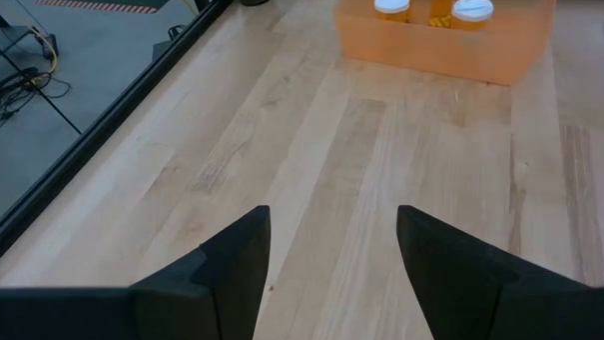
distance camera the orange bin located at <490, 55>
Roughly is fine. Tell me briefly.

The orange bin sits about 15 inches away.

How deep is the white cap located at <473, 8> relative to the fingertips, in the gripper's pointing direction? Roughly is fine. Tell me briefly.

13 inches.

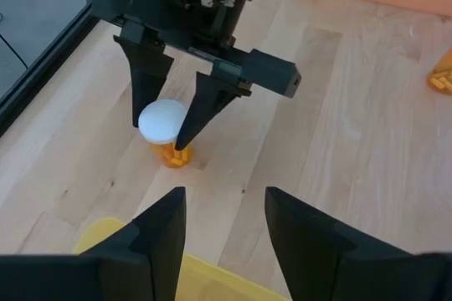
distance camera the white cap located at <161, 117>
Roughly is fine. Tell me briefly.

The white cap located at <161, 117> sits about 9 inches away.

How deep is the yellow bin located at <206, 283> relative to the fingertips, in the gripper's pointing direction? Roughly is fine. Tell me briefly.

3 inches.

